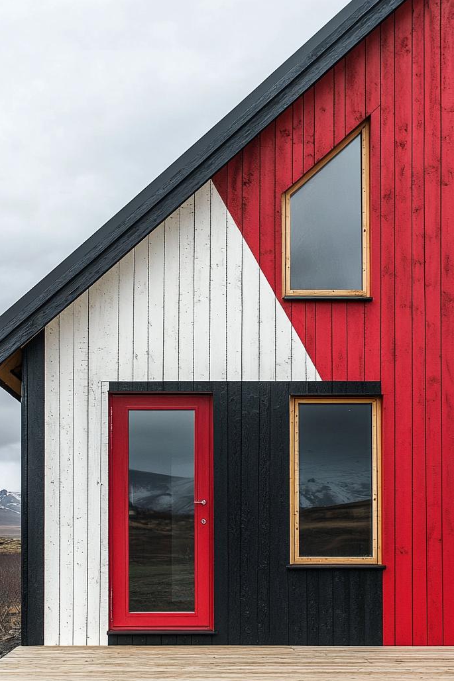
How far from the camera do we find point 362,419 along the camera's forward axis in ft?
21.8

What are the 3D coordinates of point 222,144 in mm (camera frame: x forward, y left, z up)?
(6177, 37, 1550)

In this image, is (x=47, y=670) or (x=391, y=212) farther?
(x=391, y=212)

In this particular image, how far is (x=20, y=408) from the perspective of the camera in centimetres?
638

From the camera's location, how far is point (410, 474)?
6.60m

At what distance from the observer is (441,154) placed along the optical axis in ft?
22.3

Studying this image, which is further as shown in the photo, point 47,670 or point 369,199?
point 369,199

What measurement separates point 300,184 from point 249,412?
1986 mm

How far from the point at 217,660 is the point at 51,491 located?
72.6 inches

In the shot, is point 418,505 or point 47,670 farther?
point 418,505

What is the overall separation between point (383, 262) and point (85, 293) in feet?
8.32

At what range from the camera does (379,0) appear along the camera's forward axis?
249 inches

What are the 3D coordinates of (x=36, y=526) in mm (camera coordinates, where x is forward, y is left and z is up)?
(6346, 1537, -1506)

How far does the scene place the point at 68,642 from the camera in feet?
20.8

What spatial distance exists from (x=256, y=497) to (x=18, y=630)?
8.83 m

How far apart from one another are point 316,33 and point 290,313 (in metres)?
2.36

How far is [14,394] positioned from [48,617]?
2288 mm

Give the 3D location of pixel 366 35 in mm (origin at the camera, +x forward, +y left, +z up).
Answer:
(6482, -1153, 2529)

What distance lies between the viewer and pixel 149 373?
6.52 meters

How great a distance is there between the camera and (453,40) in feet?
22.3

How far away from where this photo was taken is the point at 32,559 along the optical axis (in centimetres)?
633
